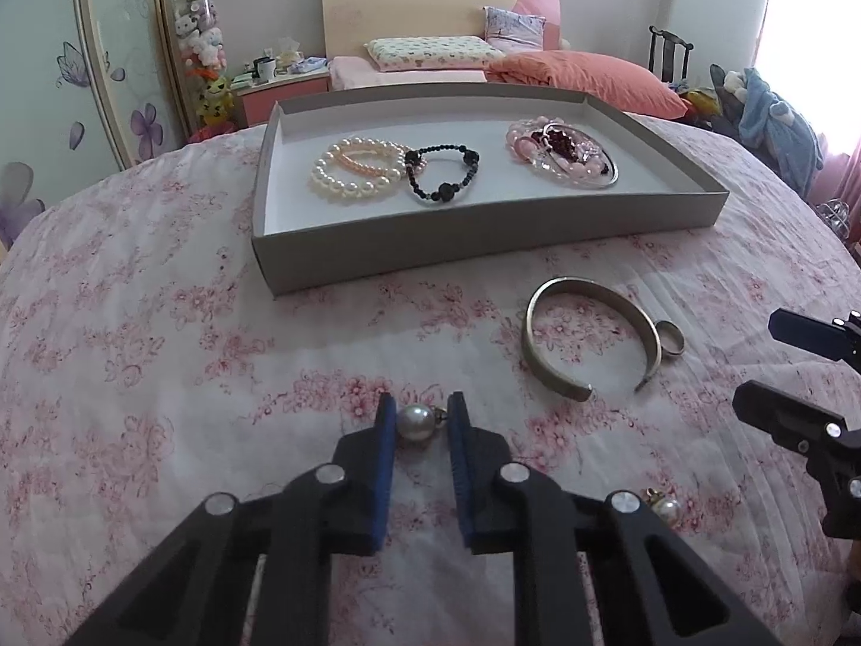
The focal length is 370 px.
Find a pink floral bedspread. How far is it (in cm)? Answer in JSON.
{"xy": [134, 374], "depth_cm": 13.0}
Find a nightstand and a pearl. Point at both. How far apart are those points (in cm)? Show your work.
Nightstand: pixel (256, 101), depth ≈ 142.3 cm
Pearl: pixel (415, 420), depth ≈ 11.9 cm
Offset in the image plane ≈ 134.7 cm
Depth offset = 142.3 − 11.9 = 130.4 cm
Total distance = √(offset in the image plane² + depth offset²) = √(134.7² + 130.4²) = 187.5 cm
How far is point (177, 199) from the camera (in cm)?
22.3
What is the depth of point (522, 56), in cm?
107.1
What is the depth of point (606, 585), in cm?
5.3
